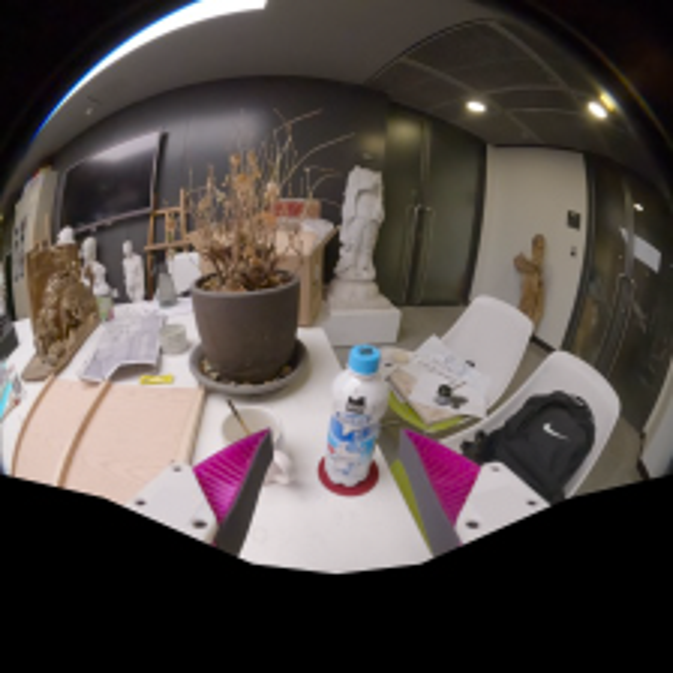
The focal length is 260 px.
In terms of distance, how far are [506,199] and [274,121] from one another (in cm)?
310.7

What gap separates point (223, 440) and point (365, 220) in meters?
2.11

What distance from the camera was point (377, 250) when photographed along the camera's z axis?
3.00 metres

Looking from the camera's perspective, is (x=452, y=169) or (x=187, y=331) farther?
(x=452, y=169)

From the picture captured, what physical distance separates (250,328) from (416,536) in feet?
1.37

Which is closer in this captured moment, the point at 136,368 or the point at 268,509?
the point at 268,509

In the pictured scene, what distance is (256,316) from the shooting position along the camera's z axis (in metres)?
0.44

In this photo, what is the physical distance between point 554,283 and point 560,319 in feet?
1.45

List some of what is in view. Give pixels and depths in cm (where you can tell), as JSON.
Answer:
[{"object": "round red coaster", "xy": [347, 491], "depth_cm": 31.9}, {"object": "white tabletop", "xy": [301, 518], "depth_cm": 27.4}, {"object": "blue-and-white label", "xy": [353, 422], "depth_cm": 26.2}, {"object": "black fabric bag", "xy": [542, 446], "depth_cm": 48.5}, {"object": "white moulded chair", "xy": [590, 386]}]

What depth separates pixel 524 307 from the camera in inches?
102.57

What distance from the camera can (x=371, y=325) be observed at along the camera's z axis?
229.9 centimetres

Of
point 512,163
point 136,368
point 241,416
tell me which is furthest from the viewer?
point 512,163

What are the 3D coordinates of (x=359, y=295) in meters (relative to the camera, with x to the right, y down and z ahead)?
(0.186, -0.349, 2.325)

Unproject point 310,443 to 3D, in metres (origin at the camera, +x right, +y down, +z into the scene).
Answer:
(-0.044, 0.175, 0.399)

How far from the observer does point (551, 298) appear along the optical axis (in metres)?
2.38

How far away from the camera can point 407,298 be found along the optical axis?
3.41 m

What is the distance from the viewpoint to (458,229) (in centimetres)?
315.5

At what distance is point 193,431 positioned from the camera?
368 millimetres
